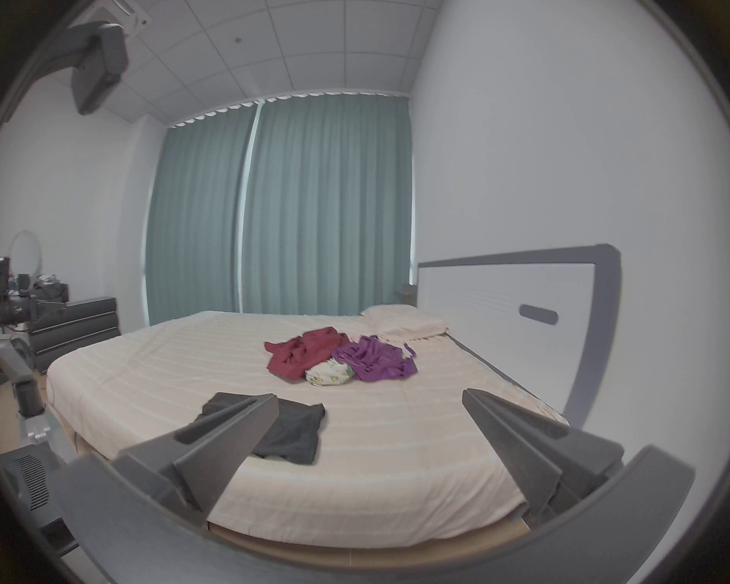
**Question:** From the camera, how far is the point at (x=342, y=153) in feet?
**Answer:** 6.1 feet.

**Question:** Determine the distance from the point at (x=214, y=339) to the point at (x=312, y=276). Measure in feet.
**Answer:** 3.7 feet.

**Question:** Would you say the point at (x=312, y=276) lies more than 4 feet from where the camera is?
**Answer:** Yes.

**Question:** Compute the depth difference, the point at (x=350, y=252) minus the point at (x=214, y=339). Measure in feet.
**Answer:** 3.3 feet.

